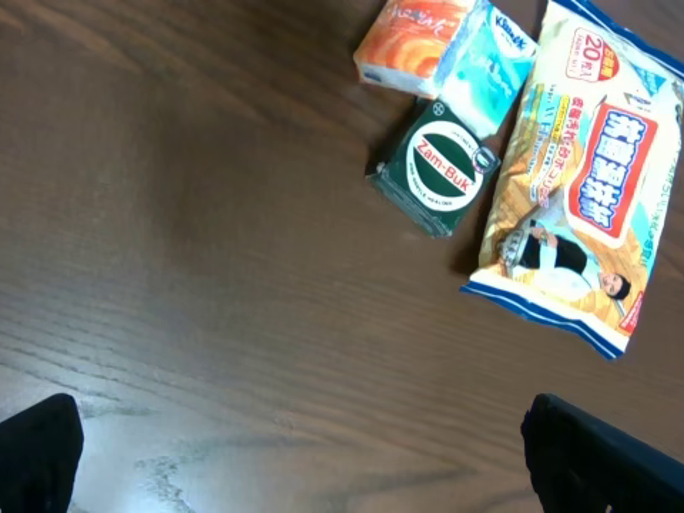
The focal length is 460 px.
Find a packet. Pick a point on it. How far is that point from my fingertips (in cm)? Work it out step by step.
Where the fingertips would meet: pixel (293, 421), depth ≈ 9.5 cm
Packet: pixel (587, 175), depth ≈ 30.0 cm
Forward = object depth - fingertip depth = 30.0 - 9.5 = 20.5 cm
Right of the fingertips ≈ 19.0 cm
Down from the fingertips ≈ -8.7 cm
Total distance = sqrt(forward^2 + right^2 + down^2) = sqrt(20.5^2 + 19.0^2 + (-8.7)^2) = 29.3 cm
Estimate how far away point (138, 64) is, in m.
0.261
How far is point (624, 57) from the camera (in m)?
0.313
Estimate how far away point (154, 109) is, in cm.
26.3
